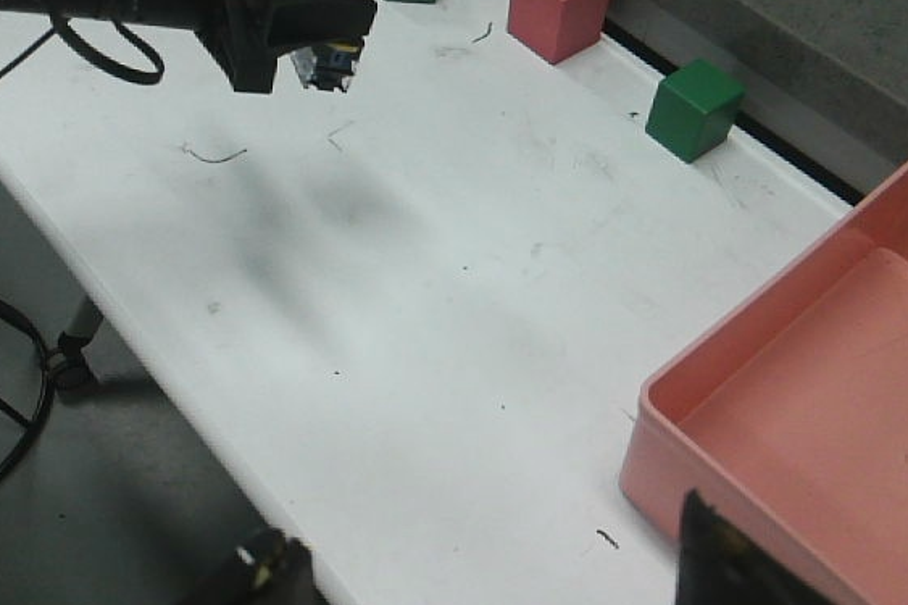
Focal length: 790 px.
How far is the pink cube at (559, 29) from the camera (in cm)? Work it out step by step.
True span: about 7.9 cm
Edge pixels: (508, 29), (600, 29)
Span in pixels = 600 - 508 = 92 px
Distance from the camera = focal length * true span / span in pixels = 790 * 7.9 / 92 = 67.8 cm
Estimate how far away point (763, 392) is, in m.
0.503
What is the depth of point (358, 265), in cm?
54.6
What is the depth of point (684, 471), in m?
0.389
